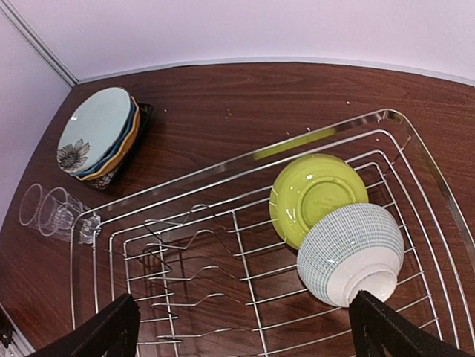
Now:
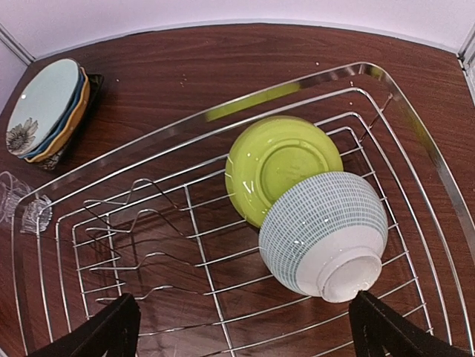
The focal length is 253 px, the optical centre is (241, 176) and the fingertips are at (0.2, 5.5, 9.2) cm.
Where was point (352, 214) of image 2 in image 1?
[373, 238]
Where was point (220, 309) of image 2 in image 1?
[258, 317]
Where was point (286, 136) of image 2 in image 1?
[322, 173]
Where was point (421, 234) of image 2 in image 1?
[433, 257]
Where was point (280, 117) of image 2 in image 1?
[318, 156]
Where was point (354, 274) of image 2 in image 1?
[373, 286]
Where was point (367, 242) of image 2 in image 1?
[385, 261]
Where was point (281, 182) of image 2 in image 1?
[318, 211]
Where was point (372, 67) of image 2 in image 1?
[394, 113]
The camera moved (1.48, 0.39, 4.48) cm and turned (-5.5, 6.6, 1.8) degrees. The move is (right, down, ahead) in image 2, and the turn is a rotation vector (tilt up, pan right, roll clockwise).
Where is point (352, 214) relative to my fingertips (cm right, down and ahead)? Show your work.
In image 1: (373, 238)
Lens distortion: too large to triangulate
Estimated depth ≈ 15.4 cm
Right of the camera ≈ 7.3 cm
Down from the camera ≈ 2.5 cm
From the fingertips = (right, down, depth) - fingertips = (7.3, 2.5, 15.4) - (0.2, 5.5, 9.2) = (7.1, -3.0, 6.2) cm
Between the fingers? no
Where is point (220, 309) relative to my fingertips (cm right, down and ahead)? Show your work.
In image 1: (258, 317)
Lens distortion: too large to triangulate
Estimated depth ≈ 23.9 cm
Right of the camera ≈ -2.2 cm
Down from the camera ≈ 13.8 cm
From the fingertips = (right, down, depth) - fingertips = (-2.2, 13.8, 23.9) - (0.2, 5.5, 9.2) = (-2.4, 8.3, 14.7) cm
Between the fingers? no
